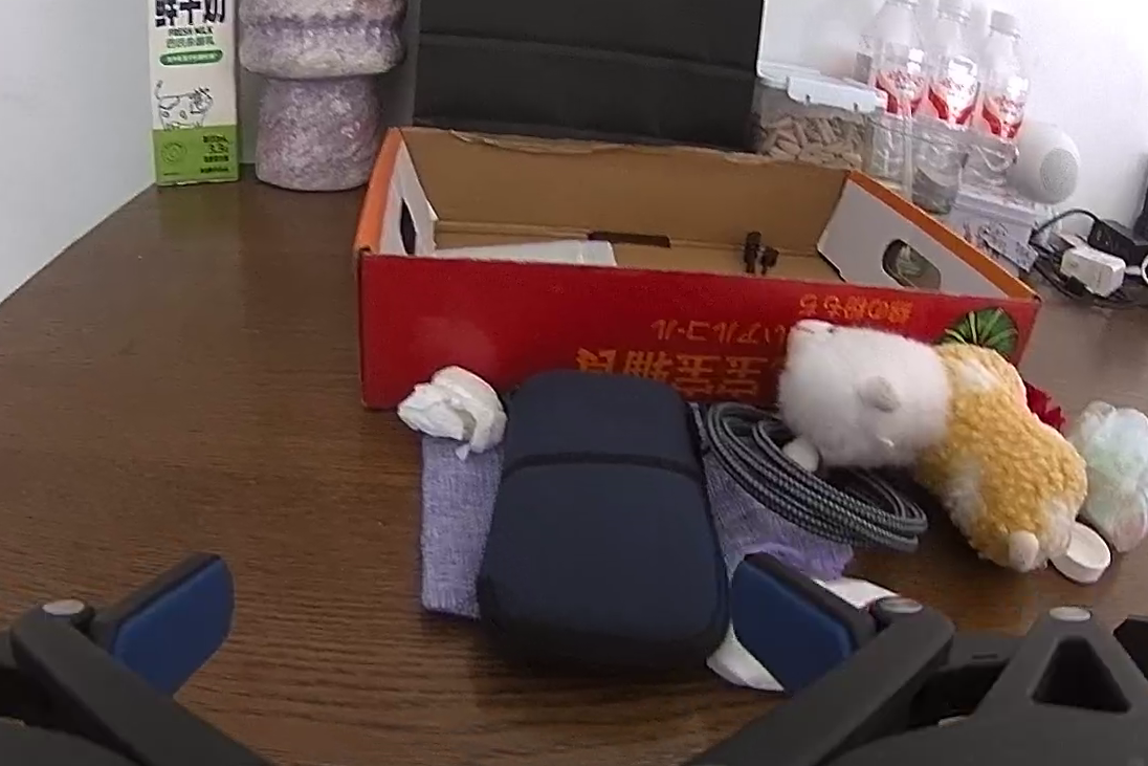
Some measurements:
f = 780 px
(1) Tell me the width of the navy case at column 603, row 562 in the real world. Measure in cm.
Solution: approximately 6.8 centimetres
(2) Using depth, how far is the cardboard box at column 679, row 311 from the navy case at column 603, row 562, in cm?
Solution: approximately 13.0 centimetres
